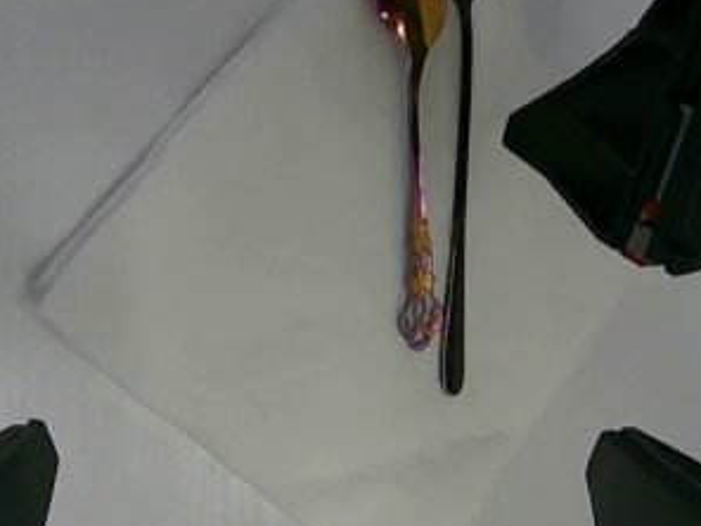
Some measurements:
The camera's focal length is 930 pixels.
Please tell me the depth of the dark fork @ (460, 119) as seen from the camera. Around 36.3 cm.
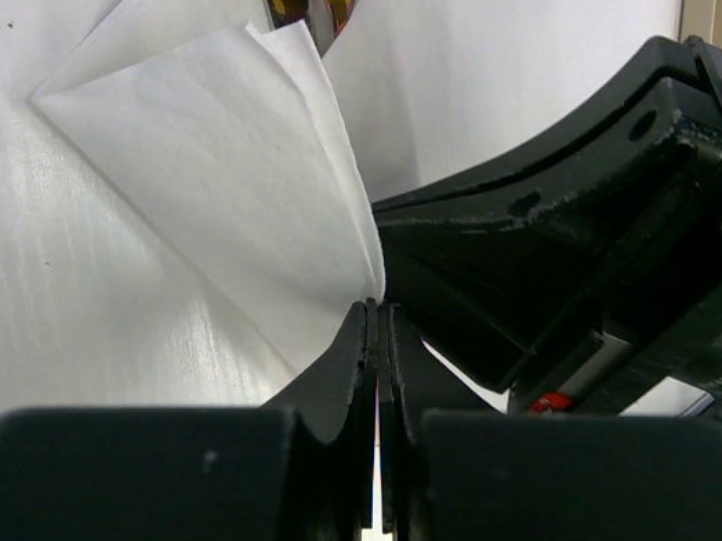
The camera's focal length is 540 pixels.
Please tell me the depth of the paper napkin @ (222, 156) as seen from the camera. Around 14.5 cm.
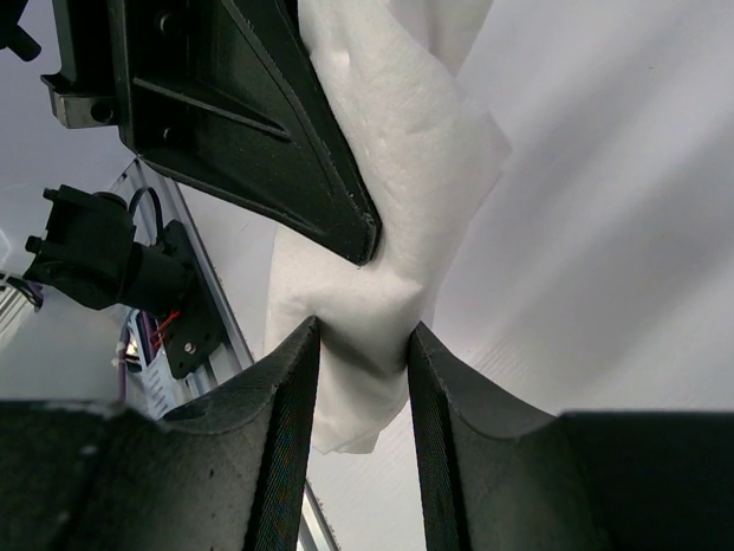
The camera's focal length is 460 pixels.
Please tell me the depth of the napkin @ (388, 193) as seen from the camera. Around 10.4 cm.
